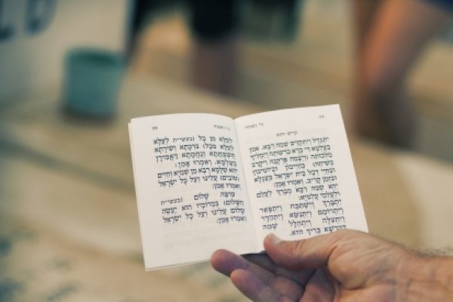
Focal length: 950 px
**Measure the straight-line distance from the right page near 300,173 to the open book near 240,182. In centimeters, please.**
about 4.3cm

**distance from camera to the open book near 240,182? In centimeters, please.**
about 66.2cm

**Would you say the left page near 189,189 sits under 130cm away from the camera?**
yes

